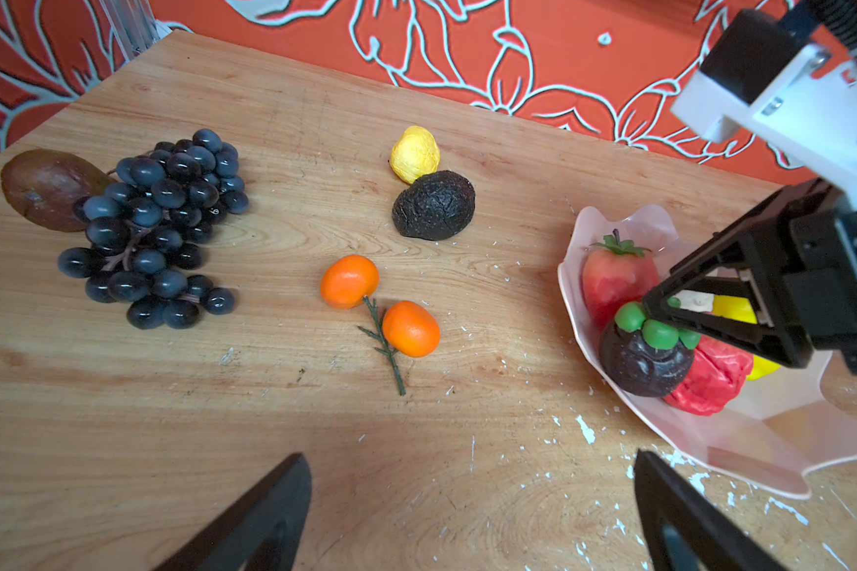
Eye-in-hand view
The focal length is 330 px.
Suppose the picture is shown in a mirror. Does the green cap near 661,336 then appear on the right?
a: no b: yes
a
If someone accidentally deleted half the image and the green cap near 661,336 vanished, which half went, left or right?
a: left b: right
b
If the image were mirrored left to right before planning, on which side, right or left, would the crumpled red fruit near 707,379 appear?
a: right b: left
b
